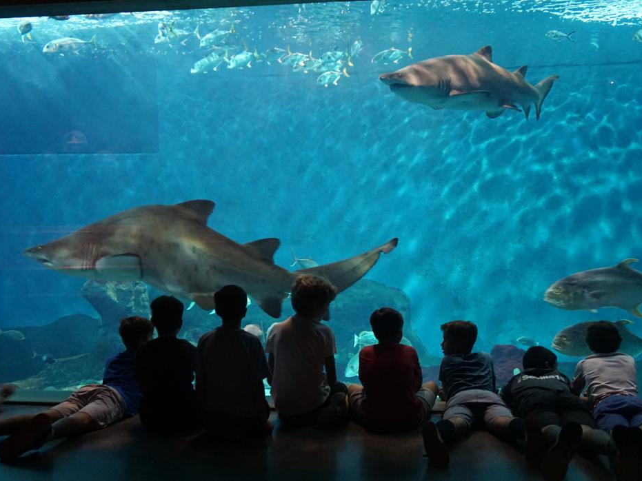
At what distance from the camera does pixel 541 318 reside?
17.3 m

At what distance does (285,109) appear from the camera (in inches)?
907

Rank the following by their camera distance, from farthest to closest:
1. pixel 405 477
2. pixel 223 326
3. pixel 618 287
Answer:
pixel 618 287 → pixel 223 326 → pixel 405 477

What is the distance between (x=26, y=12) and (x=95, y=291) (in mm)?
10292

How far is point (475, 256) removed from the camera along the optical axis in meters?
18.8

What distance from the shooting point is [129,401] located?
11.0 ft

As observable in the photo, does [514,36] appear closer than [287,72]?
Yes

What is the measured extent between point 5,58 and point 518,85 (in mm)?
16648

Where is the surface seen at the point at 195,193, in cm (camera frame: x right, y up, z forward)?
(-608, 227, 2531)

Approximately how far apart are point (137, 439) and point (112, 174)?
25.6 m

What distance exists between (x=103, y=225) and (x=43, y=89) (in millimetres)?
16176

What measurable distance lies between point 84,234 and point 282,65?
73.4 ft

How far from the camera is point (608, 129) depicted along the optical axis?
17745 mm

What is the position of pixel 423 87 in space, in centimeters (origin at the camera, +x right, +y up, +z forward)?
(90, 135, 444)

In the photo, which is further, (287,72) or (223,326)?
(287,72)

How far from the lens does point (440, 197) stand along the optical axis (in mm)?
19732

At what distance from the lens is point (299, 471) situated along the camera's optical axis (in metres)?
2.39

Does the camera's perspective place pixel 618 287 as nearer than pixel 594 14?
Yes

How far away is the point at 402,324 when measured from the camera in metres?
3.06

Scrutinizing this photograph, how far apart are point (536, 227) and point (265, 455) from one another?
55.5ft

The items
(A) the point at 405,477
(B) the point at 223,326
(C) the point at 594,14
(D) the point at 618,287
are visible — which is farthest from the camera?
(C) the point at 594,14

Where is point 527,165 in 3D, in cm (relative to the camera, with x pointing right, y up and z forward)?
(744, 270, 1788)

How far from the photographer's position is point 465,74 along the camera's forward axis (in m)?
4.69
